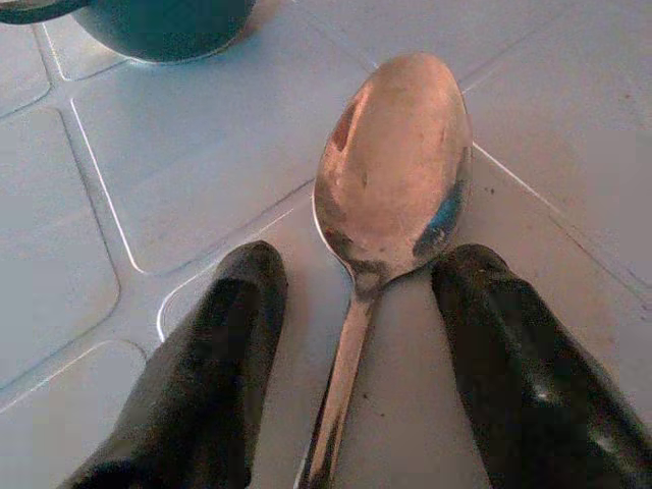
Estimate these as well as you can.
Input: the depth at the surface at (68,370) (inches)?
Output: 3.9 in
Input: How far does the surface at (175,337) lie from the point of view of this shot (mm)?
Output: 66 mm
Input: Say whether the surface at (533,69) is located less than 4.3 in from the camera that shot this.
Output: no
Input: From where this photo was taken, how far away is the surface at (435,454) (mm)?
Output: 82 mm
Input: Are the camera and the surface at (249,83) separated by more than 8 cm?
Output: yes
